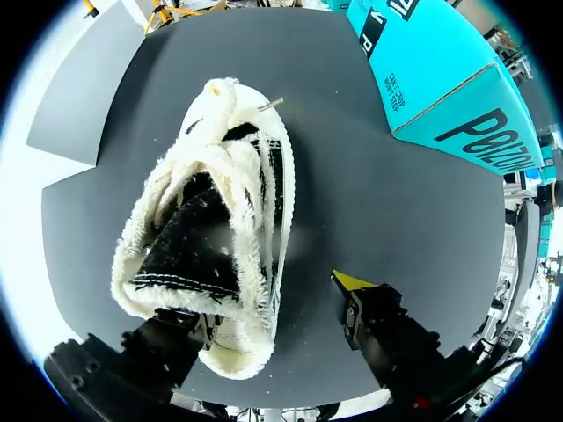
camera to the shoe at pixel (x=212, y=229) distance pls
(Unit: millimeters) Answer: 75 mm
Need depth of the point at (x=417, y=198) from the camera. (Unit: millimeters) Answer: 173 mm
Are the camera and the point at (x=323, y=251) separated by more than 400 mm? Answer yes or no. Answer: No
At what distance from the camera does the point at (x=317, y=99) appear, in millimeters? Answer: 172 mm
